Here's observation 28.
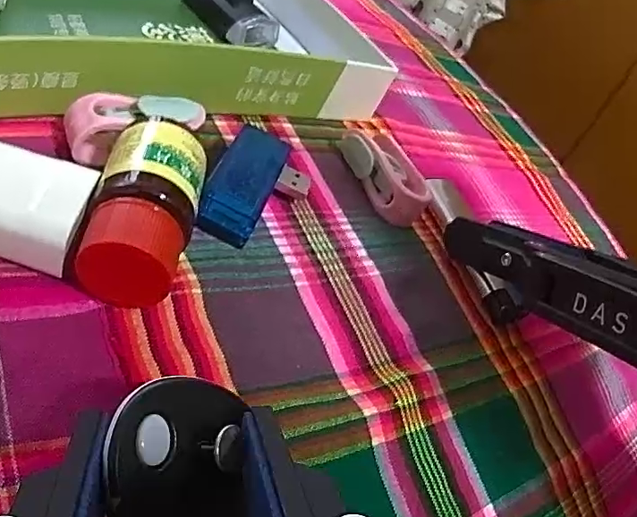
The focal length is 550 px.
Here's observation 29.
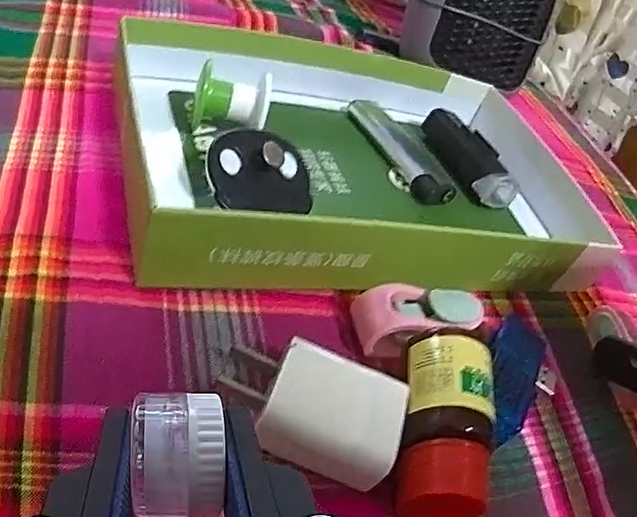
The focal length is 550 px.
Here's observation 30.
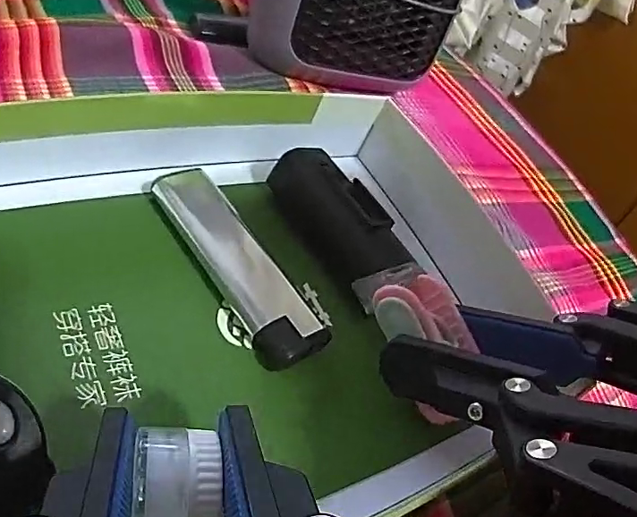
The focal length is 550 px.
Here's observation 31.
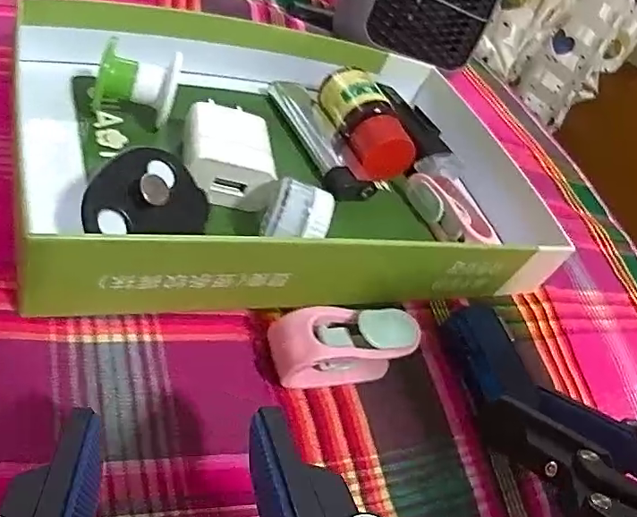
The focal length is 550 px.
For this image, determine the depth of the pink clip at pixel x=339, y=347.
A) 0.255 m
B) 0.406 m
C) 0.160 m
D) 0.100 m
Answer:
C
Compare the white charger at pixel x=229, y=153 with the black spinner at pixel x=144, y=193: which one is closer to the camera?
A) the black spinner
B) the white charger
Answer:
A
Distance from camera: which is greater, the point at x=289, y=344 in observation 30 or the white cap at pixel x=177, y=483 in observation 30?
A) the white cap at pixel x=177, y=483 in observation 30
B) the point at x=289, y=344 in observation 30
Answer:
B
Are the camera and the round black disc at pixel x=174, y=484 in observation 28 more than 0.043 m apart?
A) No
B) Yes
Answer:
B
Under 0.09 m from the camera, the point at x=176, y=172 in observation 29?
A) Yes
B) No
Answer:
B
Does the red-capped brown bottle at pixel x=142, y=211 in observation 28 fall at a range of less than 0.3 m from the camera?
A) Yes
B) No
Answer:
A
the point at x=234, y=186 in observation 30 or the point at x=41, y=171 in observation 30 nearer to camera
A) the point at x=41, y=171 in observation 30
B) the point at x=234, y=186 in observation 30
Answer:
A
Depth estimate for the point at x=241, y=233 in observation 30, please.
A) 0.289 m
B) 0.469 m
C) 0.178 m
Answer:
C
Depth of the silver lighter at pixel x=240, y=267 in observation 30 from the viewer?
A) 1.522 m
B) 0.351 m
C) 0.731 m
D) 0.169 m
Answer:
D
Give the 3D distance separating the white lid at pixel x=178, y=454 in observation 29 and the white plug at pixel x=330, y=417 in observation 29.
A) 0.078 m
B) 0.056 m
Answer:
B
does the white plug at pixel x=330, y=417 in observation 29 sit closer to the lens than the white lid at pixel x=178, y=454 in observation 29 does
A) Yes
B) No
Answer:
B
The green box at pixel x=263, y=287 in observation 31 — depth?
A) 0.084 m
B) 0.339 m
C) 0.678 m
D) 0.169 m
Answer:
D
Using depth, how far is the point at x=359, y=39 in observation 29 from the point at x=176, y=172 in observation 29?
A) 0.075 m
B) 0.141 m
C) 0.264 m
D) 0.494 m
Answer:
C
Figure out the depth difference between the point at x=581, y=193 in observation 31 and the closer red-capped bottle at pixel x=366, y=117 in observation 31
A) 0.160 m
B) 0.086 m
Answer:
A
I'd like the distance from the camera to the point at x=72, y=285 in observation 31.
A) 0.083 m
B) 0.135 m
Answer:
B
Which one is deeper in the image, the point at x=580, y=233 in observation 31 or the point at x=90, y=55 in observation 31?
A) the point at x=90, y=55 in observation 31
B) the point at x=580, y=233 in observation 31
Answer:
B
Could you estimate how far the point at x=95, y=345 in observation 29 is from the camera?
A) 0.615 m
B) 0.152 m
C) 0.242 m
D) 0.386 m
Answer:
B
